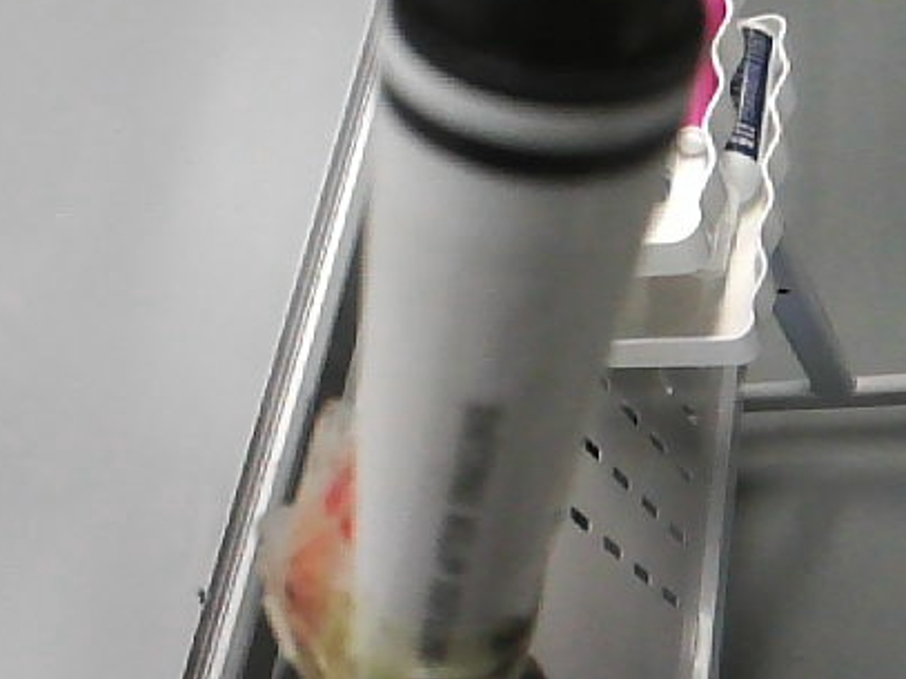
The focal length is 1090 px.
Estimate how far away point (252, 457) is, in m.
0.327
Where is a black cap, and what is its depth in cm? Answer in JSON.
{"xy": [533, 16], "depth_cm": 4.9}
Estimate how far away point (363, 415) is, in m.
0.070
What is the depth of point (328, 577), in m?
0.097
